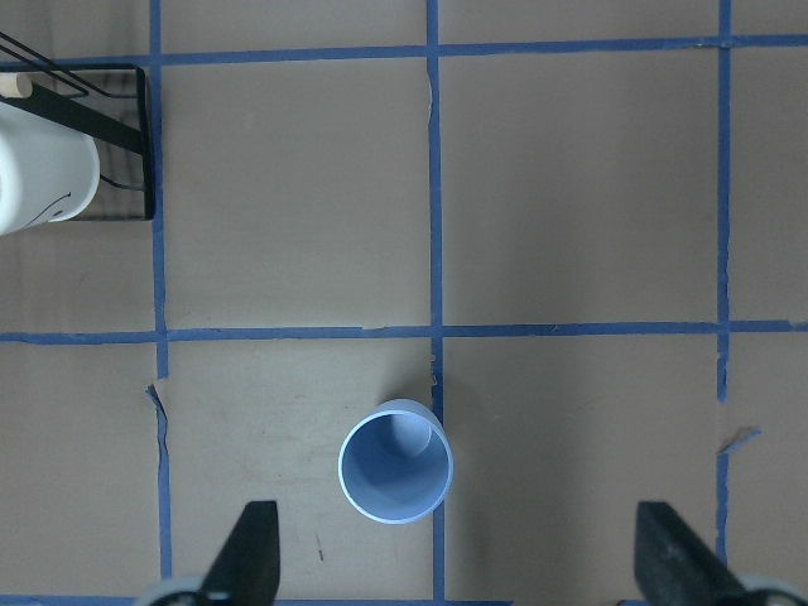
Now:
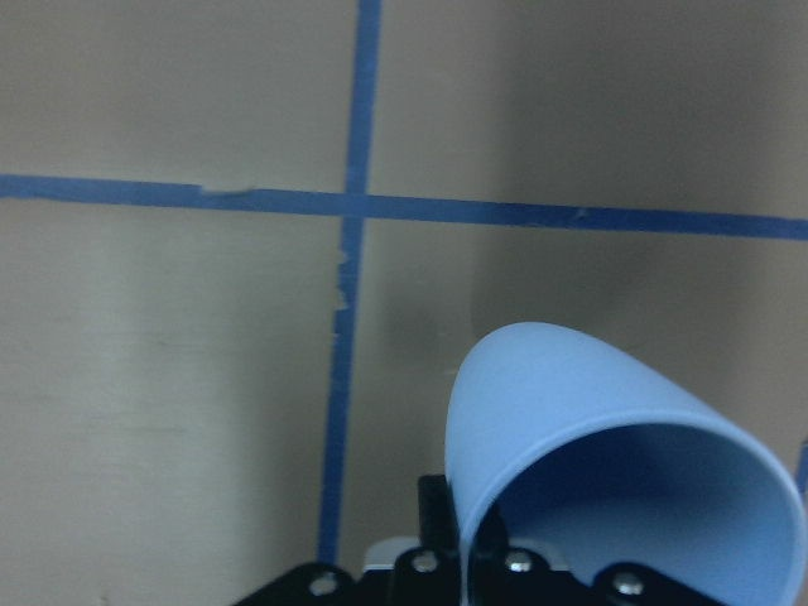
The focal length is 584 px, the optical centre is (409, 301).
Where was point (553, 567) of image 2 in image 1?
on the gripper
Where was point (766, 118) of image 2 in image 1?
out of view
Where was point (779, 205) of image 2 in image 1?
out of view
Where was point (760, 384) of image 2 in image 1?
out of view
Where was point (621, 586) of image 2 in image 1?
on the gripper
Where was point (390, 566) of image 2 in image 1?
on the gripper
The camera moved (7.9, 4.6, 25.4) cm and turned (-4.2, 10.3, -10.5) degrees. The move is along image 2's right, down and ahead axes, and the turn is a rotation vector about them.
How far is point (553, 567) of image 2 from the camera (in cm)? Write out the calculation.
Match in image 1: it moves with the camera, so can't triangulate
Depth by eye ≈ 11.5 cm
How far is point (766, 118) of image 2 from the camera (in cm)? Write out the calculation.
Match in image 1: out of view, so can't triangulate
Depth by eye ≈ 27.6 cm
